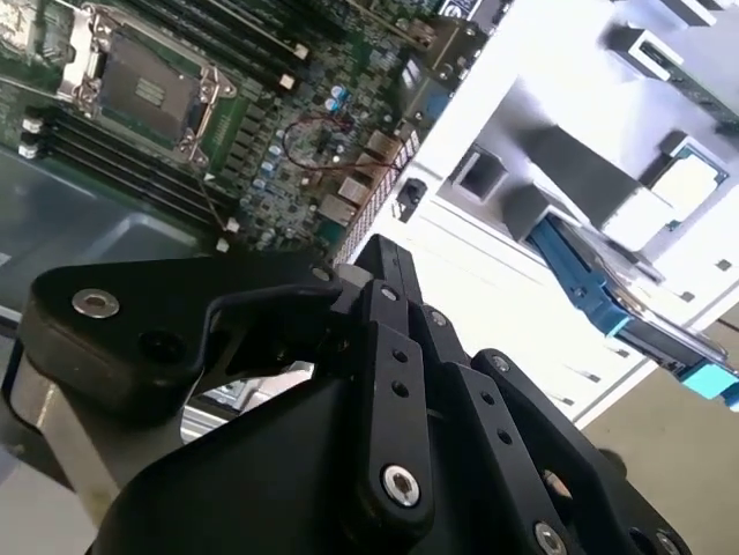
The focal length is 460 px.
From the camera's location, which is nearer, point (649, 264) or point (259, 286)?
point (259, 286)

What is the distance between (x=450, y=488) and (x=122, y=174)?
0.350 meters

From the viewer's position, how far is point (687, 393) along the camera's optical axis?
160.1 centimetres

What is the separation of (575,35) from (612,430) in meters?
1.768

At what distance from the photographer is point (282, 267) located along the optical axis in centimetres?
10.6

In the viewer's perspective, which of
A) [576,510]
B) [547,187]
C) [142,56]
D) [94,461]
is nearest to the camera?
[94,461]

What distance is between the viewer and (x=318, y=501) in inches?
2.50

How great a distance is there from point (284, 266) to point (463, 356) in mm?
50

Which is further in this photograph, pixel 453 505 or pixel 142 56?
pixel 142 56

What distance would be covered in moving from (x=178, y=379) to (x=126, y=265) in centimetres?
2.8

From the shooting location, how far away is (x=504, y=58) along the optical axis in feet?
0.539

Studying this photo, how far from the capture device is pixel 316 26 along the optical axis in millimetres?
289

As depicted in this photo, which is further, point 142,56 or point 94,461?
point 142,56

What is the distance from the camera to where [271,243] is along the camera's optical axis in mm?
371

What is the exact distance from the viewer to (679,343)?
256mm

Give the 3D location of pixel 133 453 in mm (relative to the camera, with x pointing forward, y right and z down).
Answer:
(65, -34, 25)

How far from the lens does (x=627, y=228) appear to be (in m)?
0.229

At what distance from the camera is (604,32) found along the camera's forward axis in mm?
305

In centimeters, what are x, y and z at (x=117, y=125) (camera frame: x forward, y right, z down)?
(32.3, -17.9, -10.8)

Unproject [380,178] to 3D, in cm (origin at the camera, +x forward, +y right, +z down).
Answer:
(30.8, 0.8, -6.6)

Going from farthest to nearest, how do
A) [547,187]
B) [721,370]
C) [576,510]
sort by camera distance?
[547,187], [721,370], [576,510]

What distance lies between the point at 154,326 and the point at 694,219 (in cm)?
43.7
